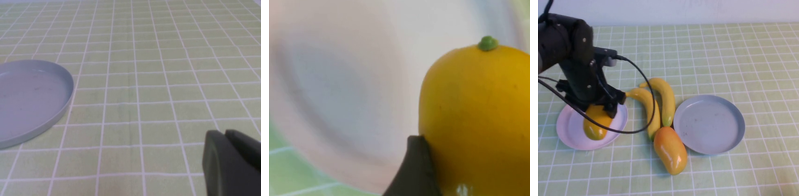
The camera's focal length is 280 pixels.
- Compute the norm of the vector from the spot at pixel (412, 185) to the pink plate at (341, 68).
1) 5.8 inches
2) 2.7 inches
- 1
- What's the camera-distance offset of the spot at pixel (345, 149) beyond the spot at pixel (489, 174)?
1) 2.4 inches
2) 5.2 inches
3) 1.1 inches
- 2
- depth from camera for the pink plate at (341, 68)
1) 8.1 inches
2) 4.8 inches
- 1
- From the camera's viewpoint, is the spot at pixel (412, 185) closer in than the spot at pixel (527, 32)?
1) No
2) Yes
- 2
